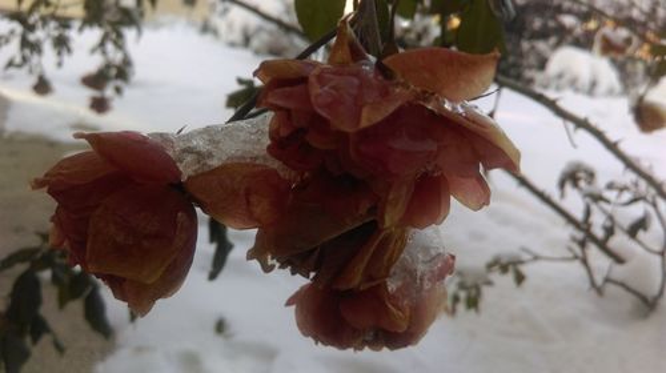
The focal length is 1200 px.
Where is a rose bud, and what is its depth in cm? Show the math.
Pixel: (123, 216)
Edges: (80, 133), (165, 296)
Span in the image = sqrt((165 - 80)**2 + (296 - 133)**2) = 184 px
True span ~ 5.2 cm
Distance = focal length * true span / span in the image = 1200 * 5.2 / 184 = 33.9 cm
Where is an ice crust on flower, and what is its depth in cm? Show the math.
Pixel: (220, 145)
Edges: (151, 137), (268, 141)
Span in the image = sqrt((268 - 151)**2 + (141 - 137)**2) = 117 px
True span ~ 3.5 cm
Distance = focal length * true span / span in the image = 1200 * 3.5 / 117 = 35.9 cm
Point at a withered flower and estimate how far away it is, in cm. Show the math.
Pixel: (374, 144)
Edges: (260, 227), (492, 80)
Span in the image = sqrt((492 - 260)**2 + (227 - 80)**2) = 275 px
True span ~ 7.2 cm
Distance = focal length * true span / span in the image = 1200 * 7.2 / 275 = 31.4 cm
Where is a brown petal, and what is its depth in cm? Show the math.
Pixel: (315, 217)
Edges: (248, 255), (366, 188)
Span in the image = sqrt((366 - 248)**2 + (255 - 188)**2) = 136 px
True span ~ 3.6 cm
Distance = focal length * true span / span in the image = 1200 * 3.6 / 136 = 31.8 cm
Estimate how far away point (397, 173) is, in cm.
30.6
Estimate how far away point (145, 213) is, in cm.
33.1
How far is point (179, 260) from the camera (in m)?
0.340
